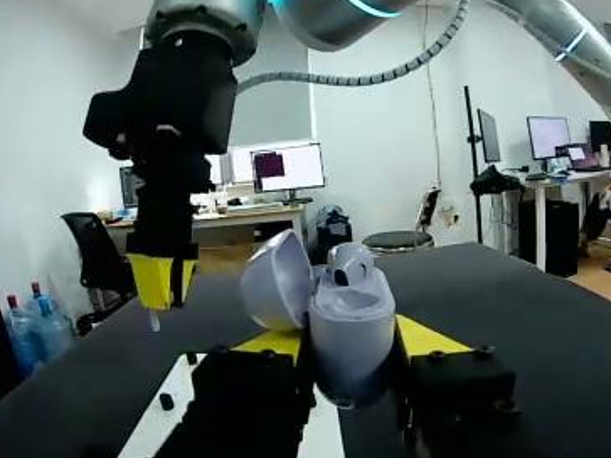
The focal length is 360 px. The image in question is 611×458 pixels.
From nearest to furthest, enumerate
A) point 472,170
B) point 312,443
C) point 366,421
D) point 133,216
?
point 312,443 < point 366,421 < point 133,216 < point 472,170

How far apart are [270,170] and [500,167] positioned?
6.170 ft

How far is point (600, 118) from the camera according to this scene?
2448 millimetres

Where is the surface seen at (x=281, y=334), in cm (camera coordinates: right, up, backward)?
(-0.8, -3.5, -11.4)

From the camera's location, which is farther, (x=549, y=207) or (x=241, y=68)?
(x=241, y=68)

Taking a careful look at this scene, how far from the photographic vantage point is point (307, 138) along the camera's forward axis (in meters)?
2.81

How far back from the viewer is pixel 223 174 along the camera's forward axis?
9.440 feet

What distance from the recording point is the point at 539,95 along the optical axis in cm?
249.3

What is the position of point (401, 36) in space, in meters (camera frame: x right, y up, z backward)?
(0.802, 1.660, -2.657)

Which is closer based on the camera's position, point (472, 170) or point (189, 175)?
point (189, 175)

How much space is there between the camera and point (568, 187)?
253.4 cm

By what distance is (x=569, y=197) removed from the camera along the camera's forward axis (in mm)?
2542

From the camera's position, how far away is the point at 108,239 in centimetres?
189.4

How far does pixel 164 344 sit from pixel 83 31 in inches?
120.20

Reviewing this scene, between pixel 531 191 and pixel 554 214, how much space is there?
32.6cm

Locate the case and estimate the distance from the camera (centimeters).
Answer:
[350, 332], 9.9 centimeters

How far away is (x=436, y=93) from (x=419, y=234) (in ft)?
5.28

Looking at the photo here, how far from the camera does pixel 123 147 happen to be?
0.23 metres
